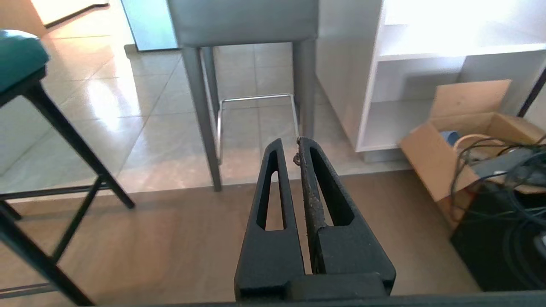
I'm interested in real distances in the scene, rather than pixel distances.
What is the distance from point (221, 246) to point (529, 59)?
4.029 ft

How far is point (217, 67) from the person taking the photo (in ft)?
6.868

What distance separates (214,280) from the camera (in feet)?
2.589

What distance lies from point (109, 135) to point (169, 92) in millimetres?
511

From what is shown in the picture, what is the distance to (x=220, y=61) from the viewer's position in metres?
2.189

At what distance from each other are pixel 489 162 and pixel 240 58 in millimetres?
1875

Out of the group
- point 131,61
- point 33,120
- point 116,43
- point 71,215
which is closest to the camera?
point 71,215

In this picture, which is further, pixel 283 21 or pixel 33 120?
pixel 33 120

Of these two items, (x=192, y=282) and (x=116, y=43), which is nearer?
(x=192, y=282)

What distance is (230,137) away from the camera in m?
1.358

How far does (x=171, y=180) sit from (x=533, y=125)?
134.6 centimetres

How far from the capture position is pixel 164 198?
1054 millimetres

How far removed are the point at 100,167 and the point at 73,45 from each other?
2.670 m

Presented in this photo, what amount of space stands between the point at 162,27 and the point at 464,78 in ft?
7.174

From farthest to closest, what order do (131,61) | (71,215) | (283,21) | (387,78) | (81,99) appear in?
1. (131,61)
2. (81,99)
3. (387,78)
4. (71,215)
5. (283,21)

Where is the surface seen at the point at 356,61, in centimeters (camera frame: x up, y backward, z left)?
(32.2, -95.5, -29.0)

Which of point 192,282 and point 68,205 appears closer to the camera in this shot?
point 192,282

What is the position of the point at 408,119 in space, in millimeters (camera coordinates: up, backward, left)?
(145, -1150, -568)

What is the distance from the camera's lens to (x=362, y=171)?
3.673ft

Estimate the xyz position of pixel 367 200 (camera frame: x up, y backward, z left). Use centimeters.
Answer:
(-16.8, -99.8, -34.3)

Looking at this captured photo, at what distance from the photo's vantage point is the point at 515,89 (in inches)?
39.53

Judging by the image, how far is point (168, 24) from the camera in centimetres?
226.1

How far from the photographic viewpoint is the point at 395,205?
3.185 feet
